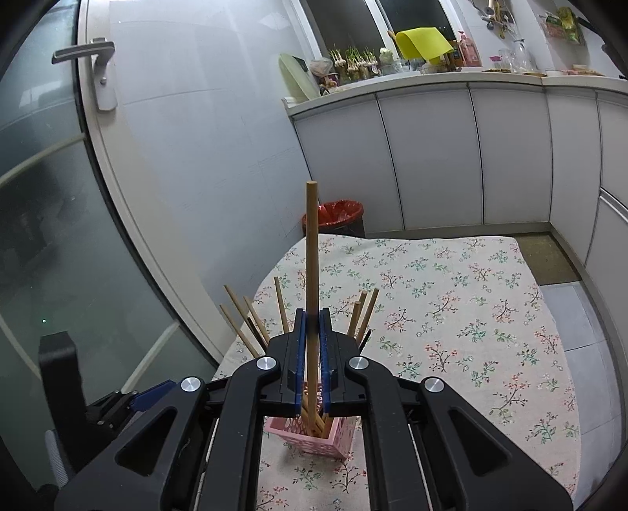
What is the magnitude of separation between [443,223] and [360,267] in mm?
695

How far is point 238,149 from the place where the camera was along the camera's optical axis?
0.71 m

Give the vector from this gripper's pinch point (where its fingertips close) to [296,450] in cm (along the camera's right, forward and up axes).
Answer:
(-2.6, 12.6, -23.1)

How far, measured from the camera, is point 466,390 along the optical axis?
25.0cm

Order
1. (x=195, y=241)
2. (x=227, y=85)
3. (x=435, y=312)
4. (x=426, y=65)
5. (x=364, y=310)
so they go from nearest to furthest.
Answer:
1. (x=435, y=312)
2. (x=364, y=310)
3. (x=195, y=241)
4. (x=227, y=85)
5. (x=426, y=65)

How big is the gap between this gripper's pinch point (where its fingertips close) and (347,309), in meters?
0.35

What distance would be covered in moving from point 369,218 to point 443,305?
31.90 inches

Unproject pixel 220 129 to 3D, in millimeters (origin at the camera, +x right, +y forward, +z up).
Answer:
(-288, 633, 393)

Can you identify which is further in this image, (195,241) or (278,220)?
(278,220)

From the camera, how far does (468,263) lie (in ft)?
1.49

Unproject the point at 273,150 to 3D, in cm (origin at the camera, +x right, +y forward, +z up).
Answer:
(-16.0, 87.8, 41.8)

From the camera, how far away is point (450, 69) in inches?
34.25

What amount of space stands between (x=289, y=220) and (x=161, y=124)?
62.0 cm

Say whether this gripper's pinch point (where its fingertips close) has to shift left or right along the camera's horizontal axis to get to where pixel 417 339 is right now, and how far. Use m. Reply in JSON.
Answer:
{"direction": "right", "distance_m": 0.171}

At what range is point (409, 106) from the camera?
790mm

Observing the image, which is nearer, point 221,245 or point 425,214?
point 221,245

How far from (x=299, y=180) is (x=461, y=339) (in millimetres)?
919

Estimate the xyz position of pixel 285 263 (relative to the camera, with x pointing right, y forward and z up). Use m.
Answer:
(-0.074, 0.626, -0.017)

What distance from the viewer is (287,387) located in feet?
0.23

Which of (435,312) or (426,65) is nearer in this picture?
(435,312)

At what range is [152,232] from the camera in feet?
1.10

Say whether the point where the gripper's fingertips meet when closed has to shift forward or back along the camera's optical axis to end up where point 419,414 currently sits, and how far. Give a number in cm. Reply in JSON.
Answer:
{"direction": "back", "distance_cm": 7.1}

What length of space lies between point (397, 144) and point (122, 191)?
97.8cm

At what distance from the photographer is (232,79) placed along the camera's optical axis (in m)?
0.65

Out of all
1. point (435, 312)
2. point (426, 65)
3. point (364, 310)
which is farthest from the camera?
point (426, 65)

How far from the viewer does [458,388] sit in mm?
260

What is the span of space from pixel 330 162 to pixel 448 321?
905 mm
